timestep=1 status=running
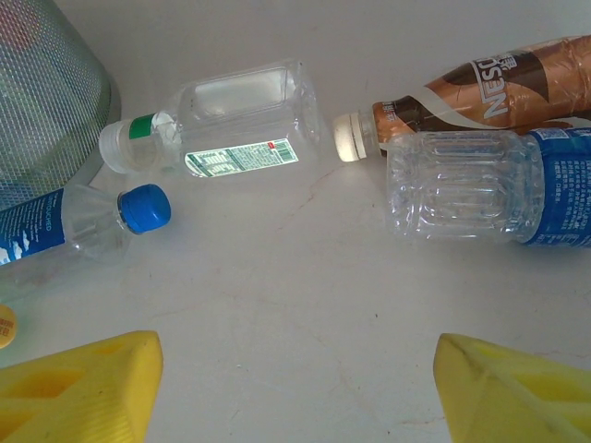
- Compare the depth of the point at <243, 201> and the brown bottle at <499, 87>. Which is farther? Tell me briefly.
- That would be the point at <243, 201>.
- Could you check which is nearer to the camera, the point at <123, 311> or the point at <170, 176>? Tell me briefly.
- That would be the point at <123, 311>.
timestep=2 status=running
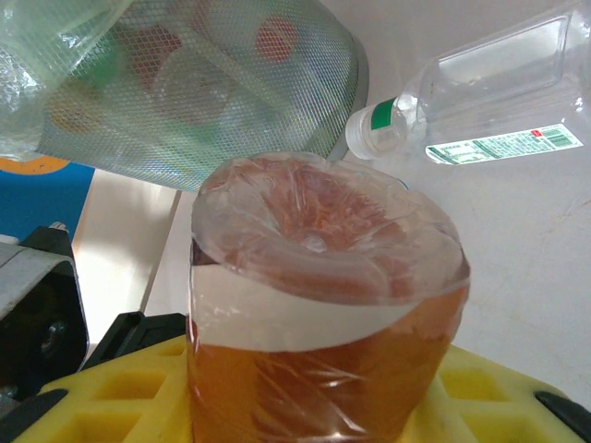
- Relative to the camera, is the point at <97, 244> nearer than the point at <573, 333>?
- nope
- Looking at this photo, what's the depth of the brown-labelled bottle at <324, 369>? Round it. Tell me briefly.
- It's roughly 5 centimetres from the lens.
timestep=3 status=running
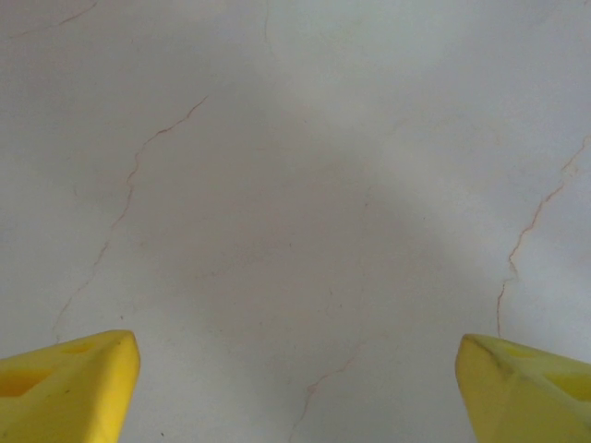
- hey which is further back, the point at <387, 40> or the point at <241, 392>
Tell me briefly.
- The point at <387, 40> is farther.
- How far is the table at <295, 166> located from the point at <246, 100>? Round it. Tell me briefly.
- Just about 7 centimetres.
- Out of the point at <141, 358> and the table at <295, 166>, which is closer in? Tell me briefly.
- Pretty sure it's the point at <141, 358>.
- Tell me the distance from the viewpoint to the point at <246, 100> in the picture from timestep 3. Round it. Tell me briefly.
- The camera is 28 centimetres from the point at <246, 100> in the picture from timestep 3.
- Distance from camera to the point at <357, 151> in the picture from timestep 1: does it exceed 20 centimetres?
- yep
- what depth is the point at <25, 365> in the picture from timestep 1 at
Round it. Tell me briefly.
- Somewhere near 7 centimetres.
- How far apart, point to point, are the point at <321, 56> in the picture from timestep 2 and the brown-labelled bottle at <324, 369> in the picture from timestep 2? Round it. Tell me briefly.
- I'd say 28 centimetres.
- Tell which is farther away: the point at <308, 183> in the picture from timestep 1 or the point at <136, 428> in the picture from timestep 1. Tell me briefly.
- I think the point at <308, 183> in the picture from timestep 1.
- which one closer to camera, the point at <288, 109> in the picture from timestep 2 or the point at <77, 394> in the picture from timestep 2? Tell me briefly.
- The point at <77, 394> in the picture from timestep 2 is in front.
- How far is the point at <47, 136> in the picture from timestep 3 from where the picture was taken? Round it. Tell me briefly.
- Maybe 29 centimetres.
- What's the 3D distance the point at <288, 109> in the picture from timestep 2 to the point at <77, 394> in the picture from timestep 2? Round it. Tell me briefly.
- Approximately 24 centimetres.
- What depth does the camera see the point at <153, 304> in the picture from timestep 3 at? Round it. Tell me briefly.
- Maybe 23 centimetres.
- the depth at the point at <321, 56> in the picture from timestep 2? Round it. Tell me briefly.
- It's about 28 centimetres away.
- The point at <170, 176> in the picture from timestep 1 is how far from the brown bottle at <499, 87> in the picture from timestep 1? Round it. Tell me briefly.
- Straight line: 24 centimetres.
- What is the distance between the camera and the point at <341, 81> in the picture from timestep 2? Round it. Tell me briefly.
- It's 30 centimetres away.
